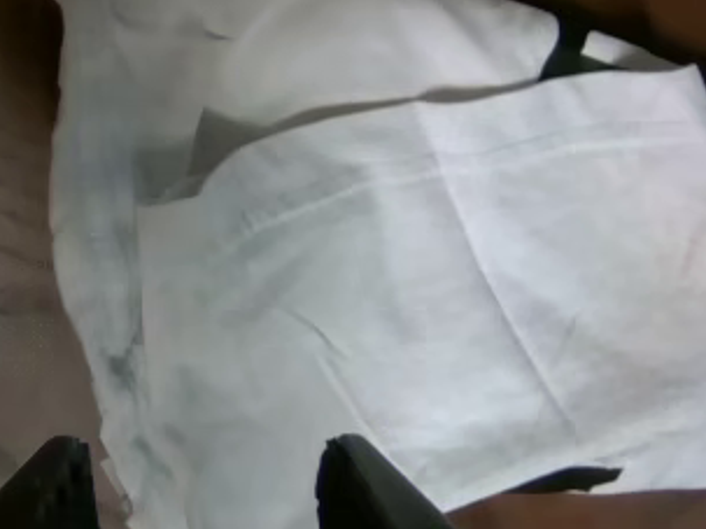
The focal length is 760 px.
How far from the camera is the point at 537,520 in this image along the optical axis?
1.007 feet

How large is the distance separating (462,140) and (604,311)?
78 mm

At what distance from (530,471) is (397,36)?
149 mm

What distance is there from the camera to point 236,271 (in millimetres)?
195

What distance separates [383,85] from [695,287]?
13.0cm

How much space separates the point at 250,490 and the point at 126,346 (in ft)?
0.18

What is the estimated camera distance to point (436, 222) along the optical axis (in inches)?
8.42

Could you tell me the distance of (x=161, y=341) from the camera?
19.2cm

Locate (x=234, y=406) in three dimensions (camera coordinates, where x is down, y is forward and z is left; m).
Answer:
(0.038, 0.204, 0.032)

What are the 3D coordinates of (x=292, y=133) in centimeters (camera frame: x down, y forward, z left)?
(-3.3, 18.9, 1.6)

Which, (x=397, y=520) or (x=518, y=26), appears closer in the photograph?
(x=397, y=520)

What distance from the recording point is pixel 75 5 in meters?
0.16

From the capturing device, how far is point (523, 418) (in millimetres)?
250

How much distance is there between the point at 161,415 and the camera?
19.6 cm

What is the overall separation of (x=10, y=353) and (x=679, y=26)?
0.23 metres

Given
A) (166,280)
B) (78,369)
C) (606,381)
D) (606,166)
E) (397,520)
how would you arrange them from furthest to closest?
1. (606,381)
2. (606,166)
3. (78,369)
4. (166,280)
5. (397,520)

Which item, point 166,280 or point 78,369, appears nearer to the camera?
point 166,280

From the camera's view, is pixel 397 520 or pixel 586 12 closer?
pixel 397 520

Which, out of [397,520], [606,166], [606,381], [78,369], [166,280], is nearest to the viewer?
[397,520]

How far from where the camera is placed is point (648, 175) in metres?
0.24

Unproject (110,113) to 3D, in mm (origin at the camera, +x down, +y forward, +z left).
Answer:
(-36, 173, 58)

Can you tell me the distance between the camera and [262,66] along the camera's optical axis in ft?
0.59

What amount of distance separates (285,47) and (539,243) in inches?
3.81
